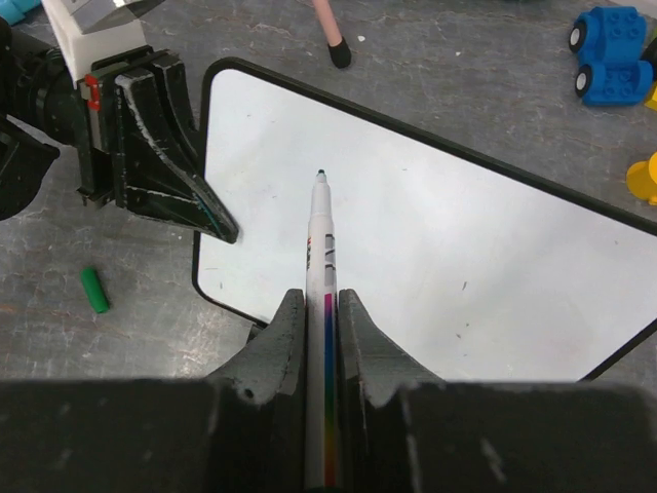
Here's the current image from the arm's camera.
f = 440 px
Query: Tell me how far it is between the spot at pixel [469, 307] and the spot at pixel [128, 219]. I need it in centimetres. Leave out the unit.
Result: 31.2
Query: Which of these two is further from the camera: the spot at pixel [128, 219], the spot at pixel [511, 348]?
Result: spot at pixel [128, 219]
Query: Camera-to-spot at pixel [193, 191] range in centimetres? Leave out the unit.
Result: 29.2
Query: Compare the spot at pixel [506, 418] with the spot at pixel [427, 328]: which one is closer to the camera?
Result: spot at pixel [506, 418]
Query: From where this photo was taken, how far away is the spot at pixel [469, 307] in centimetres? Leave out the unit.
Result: 30.7
